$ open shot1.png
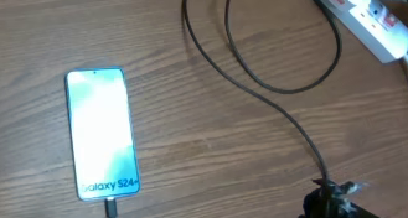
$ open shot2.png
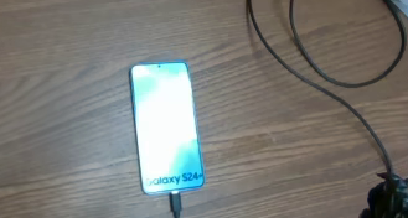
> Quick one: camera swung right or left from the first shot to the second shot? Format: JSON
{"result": "left"}
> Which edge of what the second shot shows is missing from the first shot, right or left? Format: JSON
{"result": "left"}
